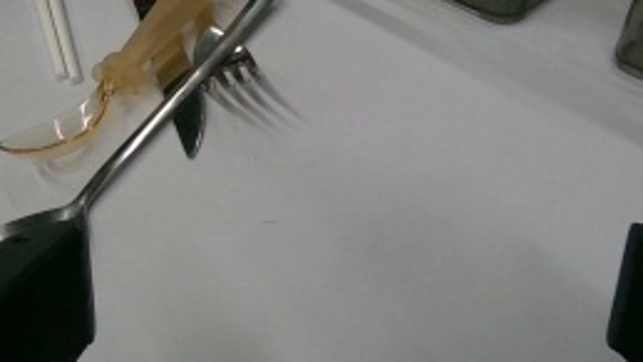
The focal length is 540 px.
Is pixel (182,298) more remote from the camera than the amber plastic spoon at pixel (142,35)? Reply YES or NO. NO
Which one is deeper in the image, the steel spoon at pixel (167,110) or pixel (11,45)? pixel (11,45)
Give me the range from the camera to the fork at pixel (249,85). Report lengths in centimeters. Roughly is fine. 21
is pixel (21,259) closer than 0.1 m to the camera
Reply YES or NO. YES
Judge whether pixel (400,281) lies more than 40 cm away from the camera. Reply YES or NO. NO
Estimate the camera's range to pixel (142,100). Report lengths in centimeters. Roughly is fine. 21
